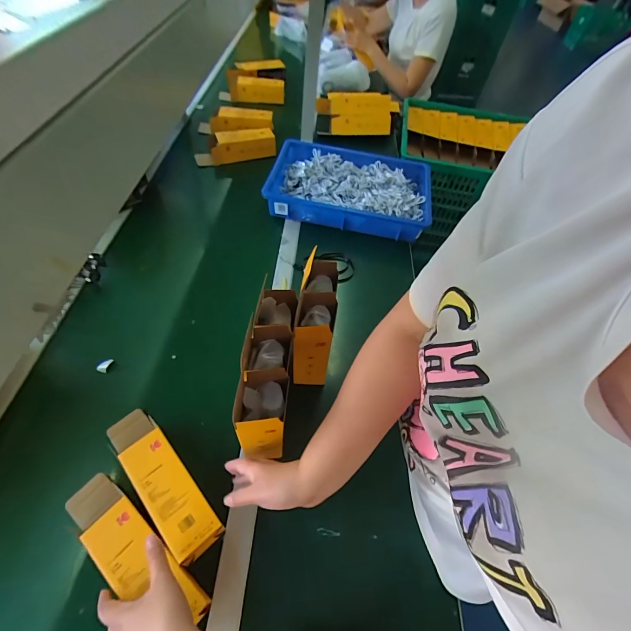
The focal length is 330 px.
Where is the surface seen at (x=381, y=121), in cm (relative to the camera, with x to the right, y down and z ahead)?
(23.3, -68.9, 118.1)

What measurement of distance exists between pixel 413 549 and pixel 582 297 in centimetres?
47.8

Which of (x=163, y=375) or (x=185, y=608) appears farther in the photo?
(x=163, y=375)

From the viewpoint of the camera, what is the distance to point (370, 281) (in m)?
0.849

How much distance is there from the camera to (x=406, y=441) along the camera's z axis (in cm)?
43.5

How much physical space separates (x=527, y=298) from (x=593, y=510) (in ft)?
0.367

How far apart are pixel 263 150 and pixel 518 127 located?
40.00 inches

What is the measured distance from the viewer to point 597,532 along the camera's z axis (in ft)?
0.532

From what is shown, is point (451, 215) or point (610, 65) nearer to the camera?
point (610, 65)

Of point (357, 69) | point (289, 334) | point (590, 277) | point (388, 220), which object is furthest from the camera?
point (357, 69)

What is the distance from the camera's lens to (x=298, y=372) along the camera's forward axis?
58.9cm

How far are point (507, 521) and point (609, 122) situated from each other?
22.3 centimetres

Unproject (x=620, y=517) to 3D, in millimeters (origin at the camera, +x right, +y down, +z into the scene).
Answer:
(144, 96, 158)

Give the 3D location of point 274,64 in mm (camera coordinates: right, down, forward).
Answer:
(-171, -1042, 1385)

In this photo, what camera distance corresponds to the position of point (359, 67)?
1.438 metres

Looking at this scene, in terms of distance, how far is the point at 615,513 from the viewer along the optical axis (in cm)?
15.9

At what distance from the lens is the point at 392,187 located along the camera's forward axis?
936 millimetres

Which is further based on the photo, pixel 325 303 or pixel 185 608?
pixel 325 303

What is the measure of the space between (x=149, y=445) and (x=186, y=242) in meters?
0.701

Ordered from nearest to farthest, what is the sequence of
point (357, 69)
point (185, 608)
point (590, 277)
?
point (590, 277)
point (185, 608)
point (357, 69)

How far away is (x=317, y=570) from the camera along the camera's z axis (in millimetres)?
468

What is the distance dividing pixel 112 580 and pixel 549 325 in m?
0.537

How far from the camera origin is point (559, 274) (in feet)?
0.602
